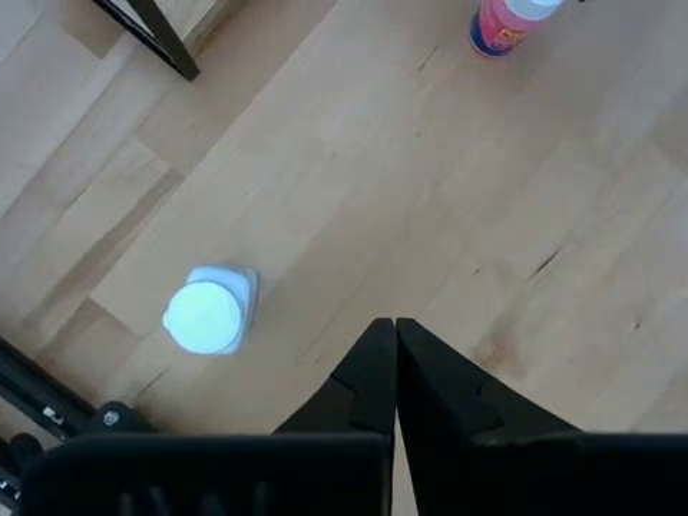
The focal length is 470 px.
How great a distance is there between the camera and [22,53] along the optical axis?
1.031 feet

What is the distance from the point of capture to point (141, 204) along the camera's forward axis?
1.067 ft

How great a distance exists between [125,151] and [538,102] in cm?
30.0

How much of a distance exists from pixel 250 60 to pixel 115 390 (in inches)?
9.93

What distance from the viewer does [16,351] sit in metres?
0.318

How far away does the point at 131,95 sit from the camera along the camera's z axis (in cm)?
32.1

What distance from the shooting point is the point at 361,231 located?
337mm

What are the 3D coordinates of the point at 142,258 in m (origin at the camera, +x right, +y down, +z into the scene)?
(-0.142, 0.001, 0.327)

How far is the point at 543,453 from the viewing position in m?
0.037

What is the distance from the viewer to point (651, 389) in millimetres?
359

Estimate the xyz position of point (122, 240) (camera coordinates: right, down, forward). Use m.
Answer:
(-0.155, -0.013, 0.325)

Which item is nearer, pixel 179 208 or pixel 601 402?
pixel 179 208

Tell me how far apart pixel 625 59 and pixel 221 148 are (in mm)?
309

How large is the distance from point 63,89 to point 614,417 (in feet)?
1.549

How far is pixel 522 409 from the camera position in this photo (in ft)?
0.208

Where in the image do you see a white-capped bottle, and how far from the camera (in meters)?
(208,314), 0.248 meters

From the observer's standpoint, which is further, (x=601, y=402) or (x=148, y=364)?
(x=601, y=402)
